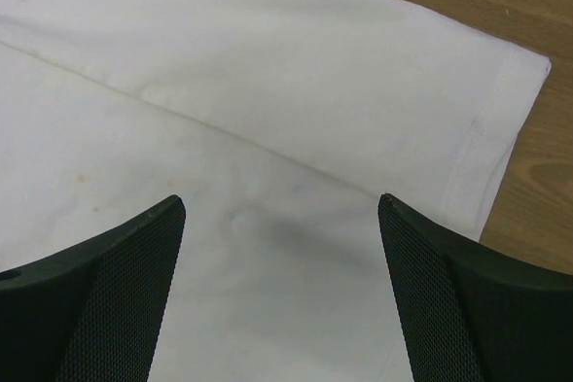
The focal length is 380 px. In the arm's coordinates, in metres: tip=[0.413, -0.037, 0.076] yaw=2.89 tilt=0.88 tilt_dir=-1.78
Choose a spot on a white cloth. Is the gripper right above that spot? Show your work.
White cloth: at (162, 59)
Spot straight below the gripper: (289, 190)
Offset right in the image ≈ -0.068 m
Offset up in the image ≈ 0.072 m
Image right, in the arm's axes = (cos(yaw), sin(yaw)) = (cos(2.89), sin(2.89)) = (-0.969, 0.249)
Image up, in the arm's axes = (-sin(yaw), cos(yaw)) = (-0.249, -0.969)
Move = offset right · image right + offset up · image up = -0.068 · (-0.969, 0.249) + 0.072 · (-0.249, -0.969) = (0.048, -0.087) m
Goal = tip + move = (0.413, -0.037) + (0.048, -0.087) = (0.461, -0.124) m
Length of the move = √(0.048² + (-0.087)²) = 0.099 m
Lined up (within 0.02 m)? 0.099 ≥ 0.02, so no
